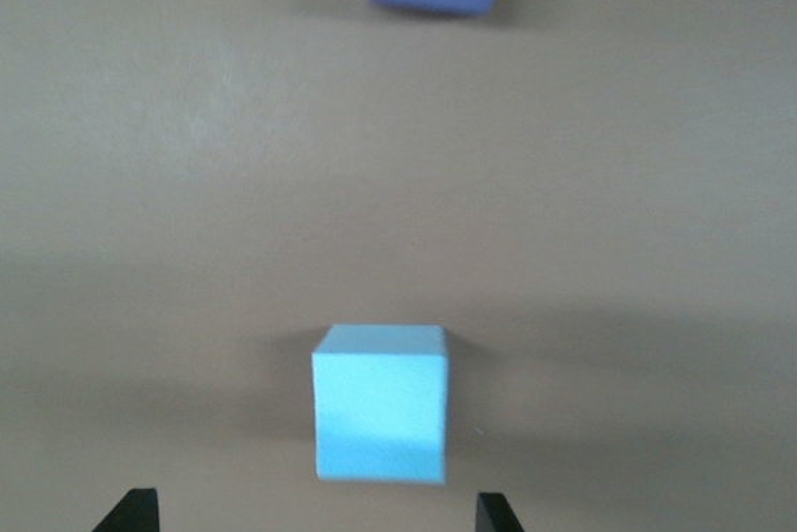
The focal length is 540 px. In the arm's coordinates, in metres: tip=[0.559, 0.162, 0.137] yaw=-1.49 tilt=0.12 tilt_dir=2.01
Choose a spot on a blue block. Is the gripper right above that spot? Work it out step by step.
Blue block: at (380, 374)
Going straight down, the gripper lands at: (351, 416)
Gap right in the picture ≈ 0.013 m
Gap up in the picture ≈ 0.019 m
Picture right, in the arm's axes = (cos(yaw), sin(yaw)) = (cos(-1.49), sin(-1.49)) = (0.081, -0.997)
Picture up, in the arm's axes = (-sin(yaw), cos(yaw)) = (0.997, 0.081)
Move = gap right * picture right + gap up * picture up = 0.013 * (0.081, -0.997) + 0.019 * (0.997, 0.081) = (0.020, -0.011) m
Target = tip + move = (0.559, 0.162) + (0.020, -0.011) = (0.579, 0.151) m
Length of the move = sqrt(0.020^2 + (-0.011)^2) = 0.023 m
Lined up (within 0.02 m)? 0.023 >= 0.02, so no
